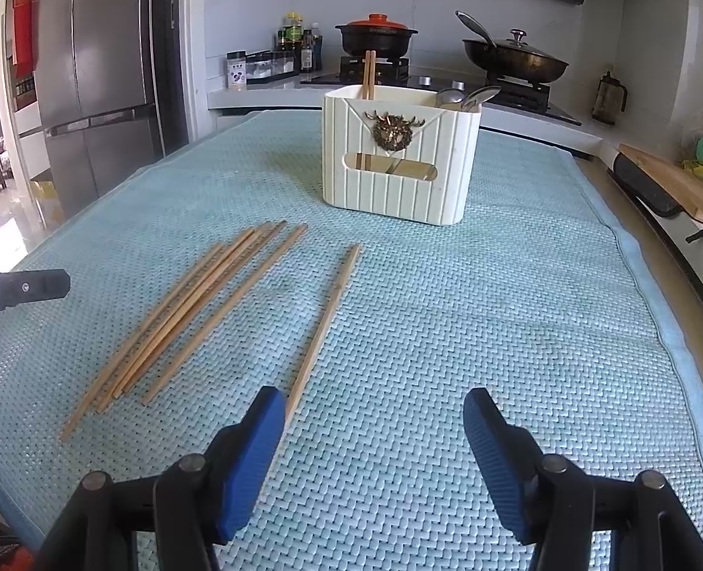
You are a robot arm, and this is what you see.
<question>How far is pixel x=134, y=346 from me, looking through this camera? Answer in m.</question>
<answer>0.231</answer>
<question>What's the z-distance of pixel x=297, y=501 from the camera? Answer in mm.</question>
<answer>156</answer>
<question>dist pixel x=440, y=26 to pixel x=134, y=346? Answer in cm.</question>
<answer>136.9</answer>
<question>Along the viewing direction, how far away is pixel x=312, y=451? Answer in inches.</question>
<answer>7.1</answer>
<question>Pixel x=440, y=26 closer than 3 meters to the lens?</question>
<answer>Yes</answer>
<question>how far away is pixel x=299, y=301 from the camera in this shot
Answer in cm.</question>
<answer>26.8</answer>
